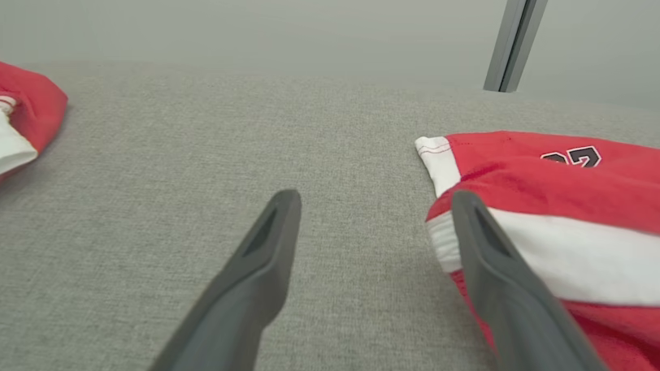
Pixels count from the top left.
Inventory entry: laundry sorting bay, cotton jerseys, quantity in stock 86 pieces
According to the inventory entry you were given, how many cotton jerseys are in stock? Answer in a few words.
86 pieces
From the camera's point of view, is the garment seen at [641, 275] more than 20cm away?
no
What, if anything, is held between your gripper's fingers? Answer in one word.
Nothing
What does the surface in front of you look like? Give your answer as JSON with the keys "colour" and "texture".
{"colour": "grey", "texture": "fabric-like"}
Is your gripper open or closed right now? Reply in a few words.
It is open.
